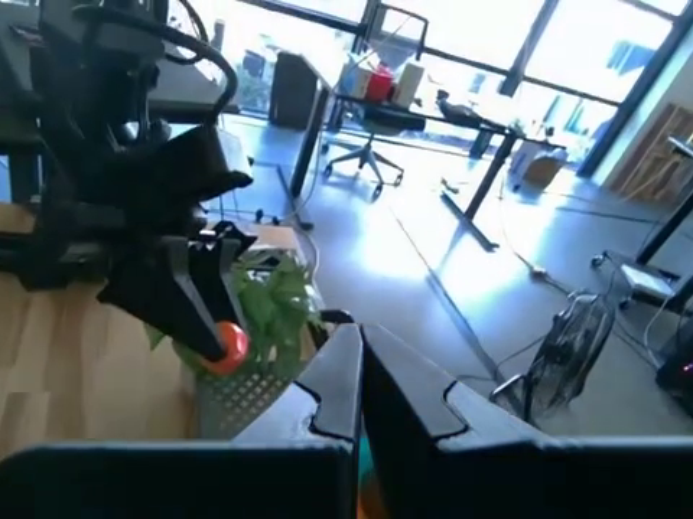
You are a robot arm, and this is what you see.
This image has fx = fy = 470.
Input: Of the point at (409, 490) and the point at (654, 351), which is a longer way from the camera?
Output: The point at (654, 351)
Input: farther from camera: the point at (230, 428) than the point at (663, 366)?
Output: No
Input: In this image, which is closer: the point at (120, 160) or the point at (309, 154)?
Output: The point at (120, 160)
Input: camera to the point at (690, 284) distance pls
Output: 2.96 m
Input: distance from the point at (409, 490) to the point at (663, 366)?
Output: 3.10 m
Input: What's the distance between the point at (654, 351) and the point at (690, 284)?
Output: 0.54 m
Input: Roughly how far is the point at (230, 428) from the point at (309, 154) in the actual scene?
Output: 2.55 m
